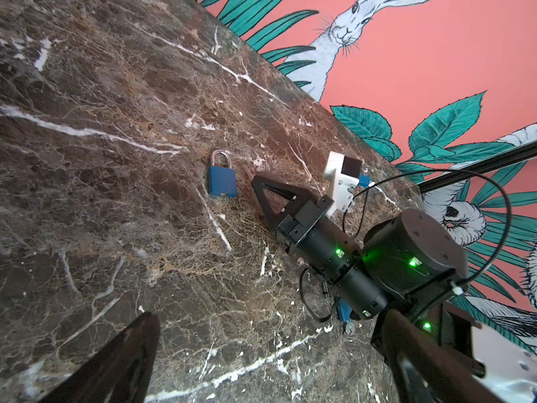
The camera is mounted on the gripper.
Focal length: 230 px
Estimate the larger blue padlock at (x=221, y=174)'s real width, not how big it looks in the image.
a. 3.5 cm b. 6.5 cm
a
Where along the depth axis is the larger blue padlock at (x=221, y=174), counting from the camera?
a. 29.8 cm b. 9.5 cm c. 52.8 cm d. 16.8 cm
a
